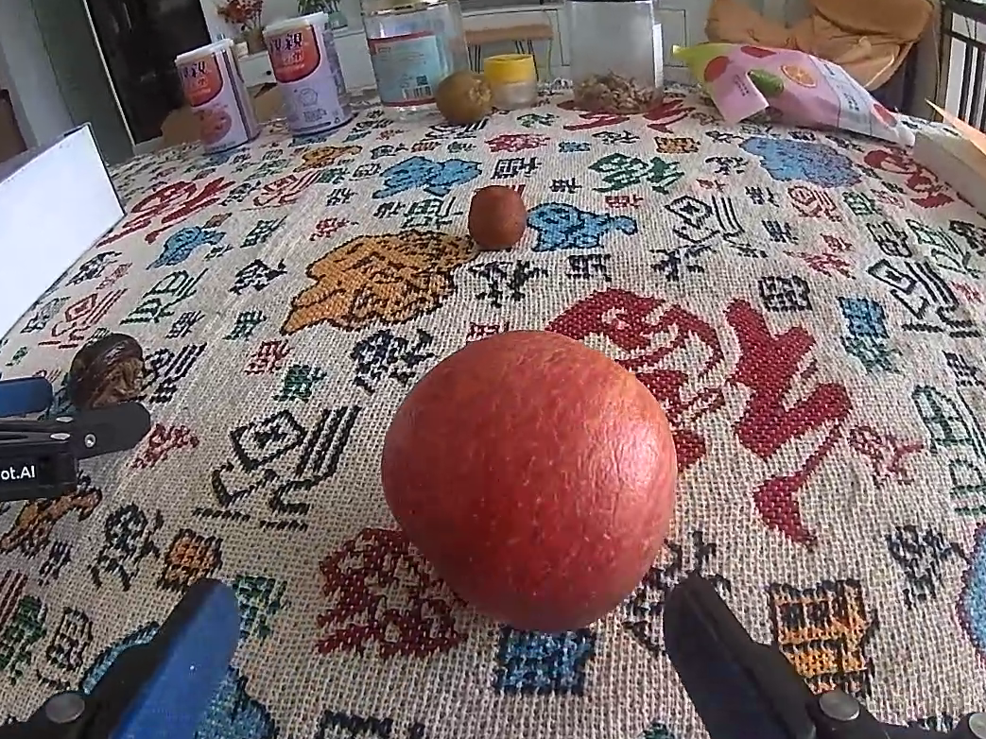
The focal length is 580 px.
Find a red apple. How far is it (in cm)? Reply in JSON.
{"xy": [529, 480], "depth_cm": 11.0}
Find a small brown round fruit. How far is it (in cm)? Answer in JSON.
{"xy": [498, 215], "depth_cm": 26.4}
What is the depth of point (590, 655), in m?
0.135
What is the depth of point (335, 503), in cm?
18.3
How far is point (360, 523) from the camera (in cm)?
17.6
